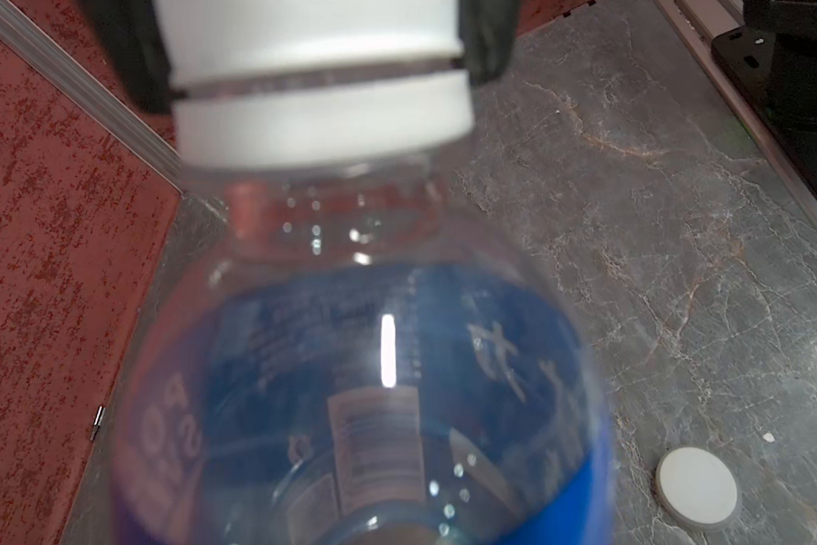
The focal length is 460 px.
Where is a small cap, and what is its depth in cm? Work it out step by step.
Location: (694, 479)
Edge pixels: (670, 514), (722, 462)
Apparent size = √((722 − 670)² + (514 − 462)²) = 74 px
True size ≈ 4.0 cm
Depth = focal length × true size ÷ apparent size = 460 × 4.0 ÷ 74 = 24.9 cm
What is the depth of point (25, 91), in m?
0.610
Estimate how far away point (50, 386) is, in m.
0.537
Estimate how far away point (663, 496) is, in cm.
26.3
